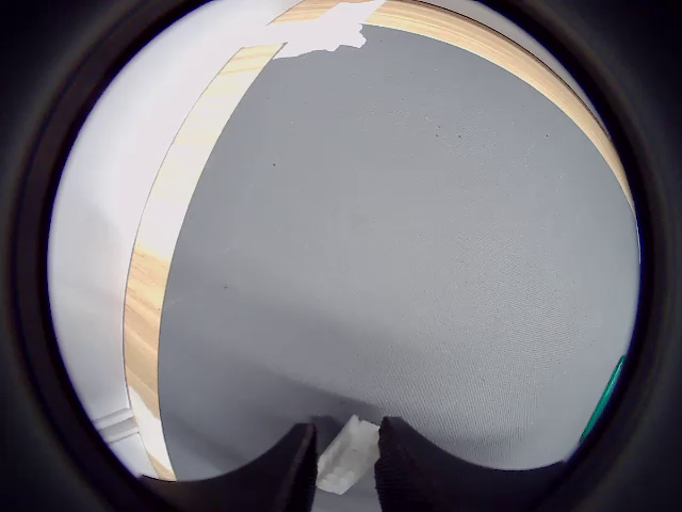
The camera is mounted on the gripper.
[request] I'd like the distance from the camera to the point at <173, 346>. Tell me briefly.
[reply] Depth: 3.9in.
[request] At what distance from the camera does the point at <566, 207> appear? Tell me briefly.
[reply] I'd estimate 3.5in.
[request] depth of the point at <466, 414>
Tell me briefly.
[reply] The camera is 3.4in from the point at <466, 414>.
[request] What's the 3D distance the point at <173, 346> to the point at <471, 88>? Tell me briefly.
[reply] Around 6.8in, point to point.
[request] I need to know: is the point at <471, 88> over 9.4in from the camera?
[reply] No
